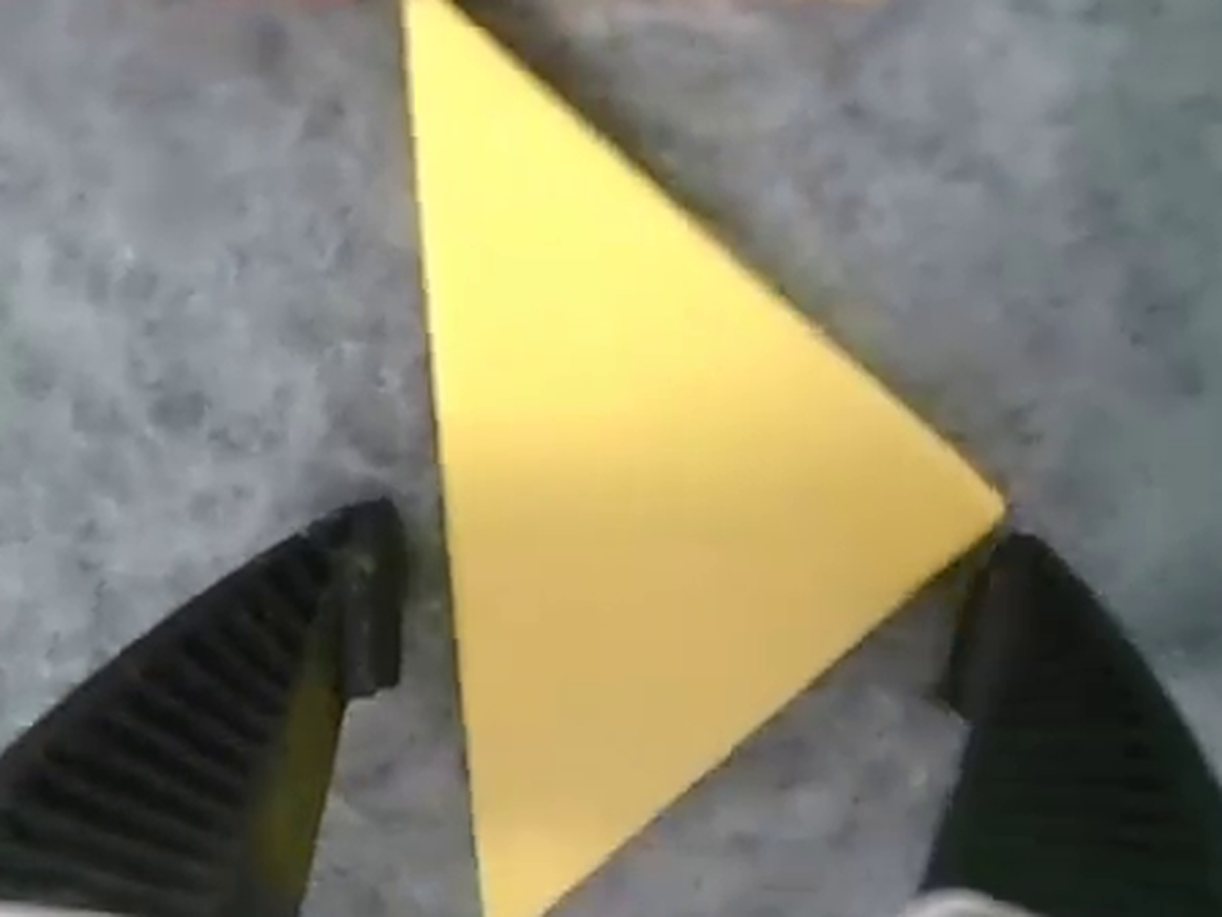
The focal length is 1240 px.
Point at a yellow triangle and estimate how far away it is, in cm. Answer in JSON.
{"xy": [696, 503], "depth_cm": 11.1}
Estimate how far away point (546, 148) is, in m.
0.10
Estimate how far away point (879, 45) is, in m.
0.10
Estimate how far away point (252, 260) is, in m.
0.10
